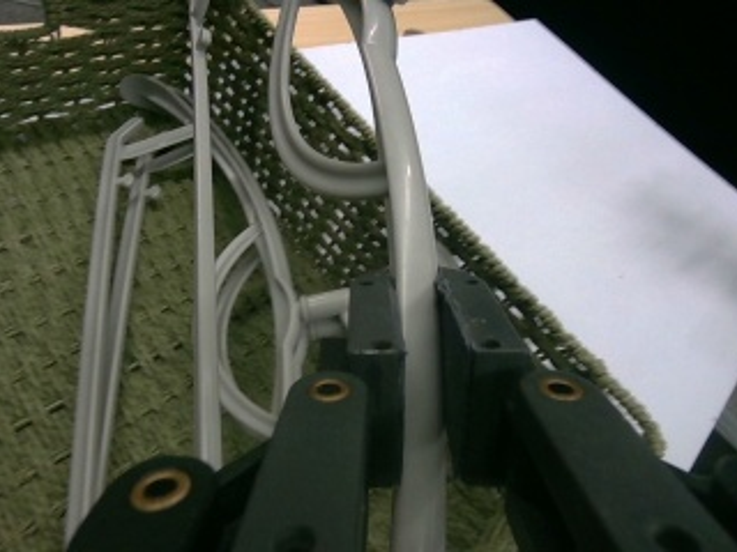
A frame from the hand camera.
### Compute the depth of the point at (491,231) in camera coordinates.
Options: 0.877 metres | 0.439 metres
0.439 metres

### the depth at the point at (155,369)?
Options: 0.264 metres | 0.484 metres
0.264 metres

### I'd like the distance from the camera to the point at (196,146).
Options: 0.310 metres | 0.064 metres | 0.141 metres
0.310 metres

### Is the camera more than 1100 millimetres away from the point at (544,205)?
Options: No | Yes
No

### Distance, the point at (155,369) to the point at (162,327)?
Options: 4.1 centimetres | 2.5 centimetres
2.5 centimetres

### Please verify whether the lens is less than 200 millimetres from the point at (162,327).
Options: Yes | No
No

